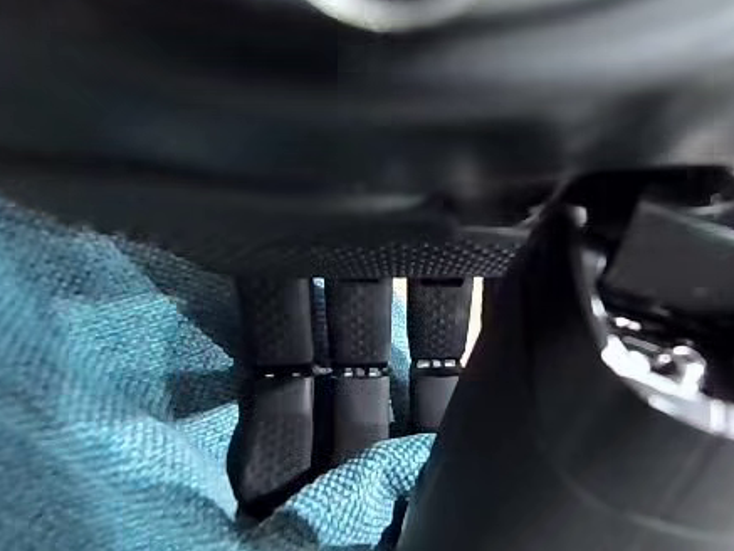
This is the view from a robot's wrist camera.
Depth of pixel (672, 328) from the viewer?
0.071 meters.

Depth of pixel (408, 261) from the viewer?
0.092 meters.

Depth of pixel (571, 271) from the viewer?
0.061 meters.

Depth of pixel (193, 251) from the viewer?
0.089 meters.

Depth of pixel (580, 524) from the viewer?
0.059 meters.

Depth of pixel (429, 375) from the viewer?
0.120 meters.

